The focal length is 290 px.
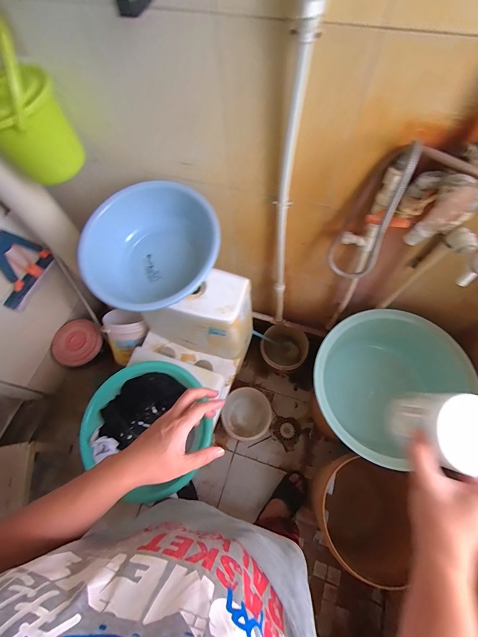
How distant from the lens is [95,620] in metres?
0.22

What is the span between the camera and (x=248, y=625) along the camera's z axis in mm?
259

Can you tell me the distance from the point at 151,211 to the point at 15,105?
34.9cm

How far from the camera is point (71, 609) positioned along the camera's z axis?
219 millimetres

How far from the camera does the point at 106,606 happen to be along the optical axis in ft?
0.77

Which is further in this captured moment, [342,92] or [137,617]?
[342,92]

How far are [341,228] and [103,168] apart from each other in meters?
0.66

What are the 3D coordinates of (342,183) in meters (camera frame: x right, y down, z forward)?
(0.222, -0.290, 0.631)

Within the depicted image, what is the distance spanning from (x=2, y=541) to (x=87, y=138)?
0.80 metres

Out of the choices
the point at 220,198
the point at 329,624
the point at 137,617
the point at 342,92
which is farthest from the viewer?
the point at 329,624

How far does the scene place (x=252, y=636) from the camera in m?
0.25

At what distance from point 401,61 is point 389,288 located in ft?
1.88

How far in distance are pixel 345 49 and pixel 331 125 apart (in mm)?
112

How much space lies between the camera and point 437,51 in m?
0.41

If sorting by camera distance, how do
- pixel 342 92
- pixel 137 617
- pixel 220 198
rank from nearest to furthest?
pixel 137 617
pixel 342 92
pixel 220 198

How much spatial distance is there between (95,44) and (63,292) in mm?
883

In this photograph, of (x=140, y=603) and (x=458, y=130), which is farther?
(x=458, y=130)

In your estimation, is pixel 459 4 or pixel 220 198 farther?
pixel 220 198

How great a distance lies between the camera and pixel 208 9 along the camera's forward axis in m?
0.45

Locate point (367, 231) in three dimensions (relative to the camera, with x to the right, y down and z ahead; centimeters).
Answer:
(30.9, -20.9, 71.0)

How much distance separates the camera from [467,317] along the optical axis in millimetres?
931

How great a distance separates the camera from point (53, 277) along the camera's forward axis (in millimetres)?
1111

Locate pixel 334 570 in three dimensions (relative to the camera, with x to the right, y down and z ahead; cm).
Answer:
(34.5, 91.2, 108.0)
